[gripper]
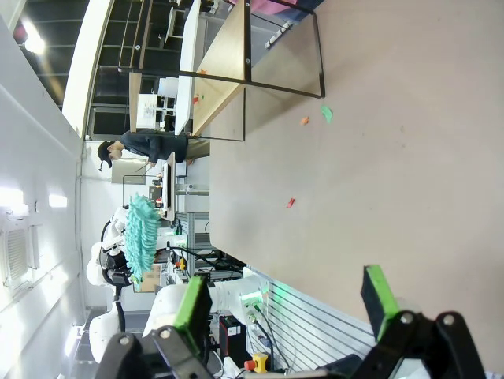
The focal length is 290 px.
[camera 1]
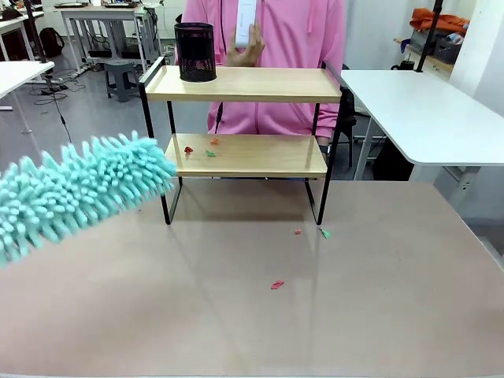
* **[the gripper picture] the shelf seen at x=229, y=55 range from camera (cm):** 50.2
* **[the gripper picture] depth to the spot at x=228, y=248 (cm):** 99.3
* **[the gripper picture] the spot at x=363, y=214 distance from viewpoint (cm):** 41.0
